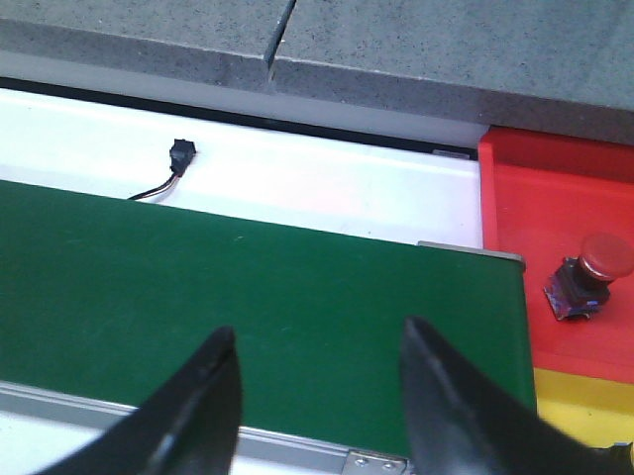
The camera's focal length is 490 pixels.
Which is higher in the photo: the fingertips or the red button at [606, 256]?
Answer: the red button at [606, 256]
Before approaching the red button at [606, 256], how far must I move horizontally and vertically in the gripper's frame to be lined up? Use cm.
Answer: right 20.5 and down 7.4
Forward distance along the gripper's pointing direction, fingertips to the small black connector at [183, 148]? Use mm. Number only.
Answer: 387
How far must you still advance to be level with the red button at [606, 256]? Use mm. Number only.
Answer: 226
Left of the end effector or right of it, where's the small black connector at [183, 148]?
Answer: left
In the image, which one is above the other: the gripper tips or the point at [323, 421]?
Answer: the gripper tips
